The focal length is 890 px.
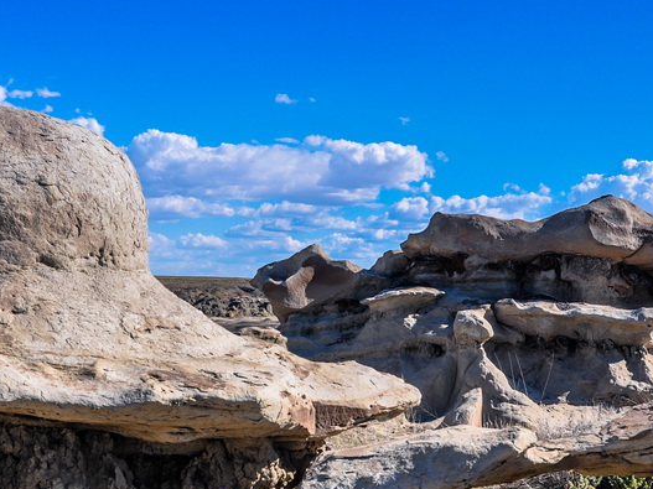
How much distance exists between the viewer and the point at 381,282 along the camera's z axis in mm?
10710

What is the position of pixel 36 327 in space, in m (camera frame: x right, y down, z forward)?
(-1.03, 0.29, 3.07)

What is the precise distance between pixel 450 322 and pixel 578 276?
1580 mm

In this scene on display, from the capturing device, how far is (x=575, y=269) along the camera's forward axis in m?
10.0

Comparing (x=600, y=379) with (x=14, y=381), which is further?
(x=600, y=379)

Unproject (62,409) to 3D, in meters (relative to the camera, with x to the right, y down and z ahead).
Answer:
(-0.84, 0.52, 2.74)

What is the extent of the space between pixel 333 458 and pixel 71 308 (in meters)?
1.12

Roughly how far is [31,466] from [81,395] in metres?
0.55

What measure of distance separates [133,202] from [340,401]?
1.20m

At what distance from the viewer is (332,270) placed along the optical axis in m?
11.2

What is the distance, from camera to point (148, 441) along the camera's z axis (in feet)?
11.1

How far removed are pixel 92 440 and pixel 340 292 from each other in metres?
7.52

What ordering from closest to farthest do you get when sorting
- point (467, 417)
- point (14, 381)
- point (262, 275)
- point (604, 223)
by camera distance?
point (14, 381), point (467, 417), point (604, 223), point (262, 275)

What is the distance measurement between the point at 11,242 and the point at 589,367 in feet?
23.6

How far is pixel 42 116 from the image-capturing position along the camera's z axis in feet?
11.9

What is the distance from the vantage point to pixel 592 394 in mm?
9032

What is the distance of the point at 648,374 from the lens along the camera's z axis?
9.29 metres

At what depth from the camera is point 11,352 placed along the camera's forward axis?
2.88 m

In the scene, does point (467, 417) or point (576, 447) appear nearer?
point (576, 447)

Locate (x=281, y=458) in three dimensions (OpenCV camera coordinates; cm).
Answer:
(-19, 90, 369)

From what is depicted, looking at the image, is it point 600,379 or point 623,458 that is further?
point 600,379

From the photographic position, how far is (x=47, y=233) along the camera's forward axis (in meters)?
3.37

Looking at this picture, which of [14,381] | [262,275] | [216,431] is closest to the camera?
[14,381]
